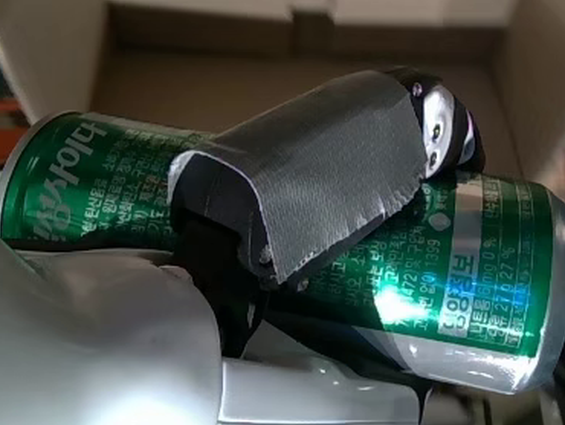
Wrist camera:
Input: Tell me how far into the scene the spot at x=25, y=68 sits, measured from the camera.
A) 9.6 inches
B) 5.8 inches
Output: A) 9.6 inches
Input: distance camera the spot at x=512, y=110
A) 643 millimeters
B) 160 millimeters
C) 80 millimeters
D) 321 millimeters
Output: D) 321 millimeters
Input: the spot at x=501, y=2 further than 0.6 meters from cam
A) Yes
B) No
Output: B) No
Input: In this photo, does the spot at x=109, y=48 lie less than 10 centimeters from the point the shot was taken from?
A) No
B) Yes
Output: A) No
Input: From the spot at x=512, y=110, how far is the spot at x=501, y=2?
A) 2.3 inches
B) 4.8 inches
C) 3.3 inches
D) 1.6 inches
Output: A) 2.3 inches
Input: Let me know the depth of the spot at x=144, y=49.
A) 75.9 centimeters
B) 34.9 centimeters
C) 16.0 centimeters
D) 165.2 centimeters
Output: B) 34.9 centimeters
